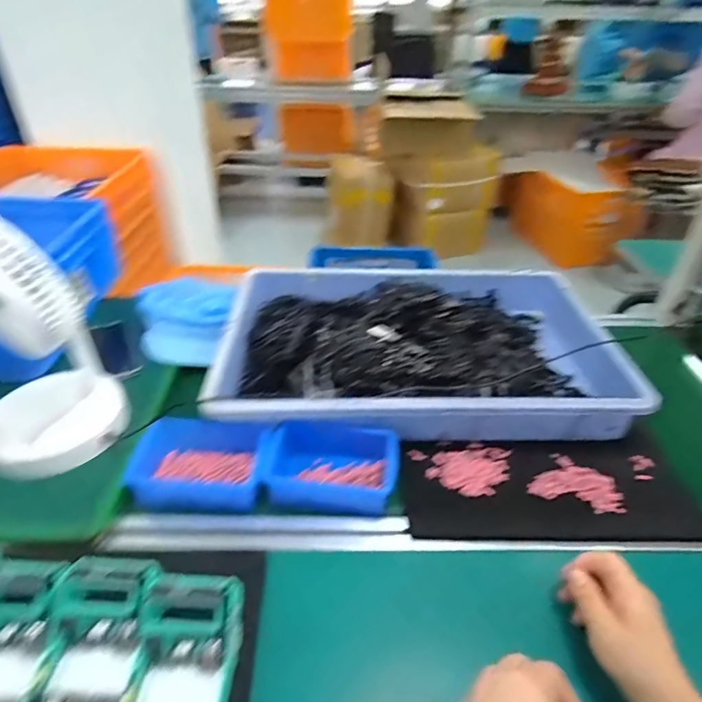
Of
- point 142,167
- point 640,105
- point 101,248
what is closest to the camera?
point 101,248

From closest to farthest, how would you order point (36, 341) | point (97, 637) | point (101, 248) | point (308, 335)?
point (97, 637), point (36, 341), point (308, 335), point (101, 248)

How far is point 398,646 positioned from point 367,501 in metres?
0.16

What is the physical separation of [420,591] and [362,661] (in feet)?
0.30

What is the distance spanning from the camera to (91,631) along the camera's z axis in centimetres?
42.2

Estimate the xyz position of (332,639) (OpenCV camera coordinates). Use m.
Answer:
(-0.019, 0.302, 0.519)

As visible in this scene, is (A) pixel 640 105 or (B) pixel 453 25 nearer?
(A) pixel 640 105

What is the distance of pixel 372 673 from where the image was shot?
52.1 centimetres

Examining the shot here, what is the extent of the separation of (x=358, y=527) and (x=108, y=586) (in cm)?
25.3

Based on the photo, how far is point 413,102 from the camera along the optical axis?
239.6 centimetres

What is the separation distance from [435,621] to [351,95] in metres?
2.67

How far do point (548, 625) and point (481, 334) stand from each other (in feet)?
1.37

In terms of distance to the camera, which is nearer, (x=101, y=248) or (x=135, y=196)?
(x=101, y=248)

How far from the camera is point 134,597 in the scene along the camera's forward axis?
1.372 ft

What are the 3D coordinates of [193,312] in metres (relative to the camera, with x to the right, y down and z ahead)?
(-0.251, -0.061, 0.791)

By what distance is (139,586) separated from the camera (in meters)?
0.42

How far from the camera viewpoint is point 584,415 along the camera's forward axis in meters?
0.60

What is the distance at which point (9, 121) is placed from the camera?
55.22 inches

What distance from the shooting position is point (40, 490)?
2.217ft

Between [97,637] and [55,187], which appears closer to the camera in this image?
[97,637]

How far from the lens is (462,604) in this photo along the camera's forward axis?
538mm

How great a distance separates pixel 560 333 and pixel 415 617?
1.589ft

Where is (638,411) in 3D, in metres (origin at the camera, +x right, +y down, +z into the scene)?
(0.339, 0.072, 0.585)
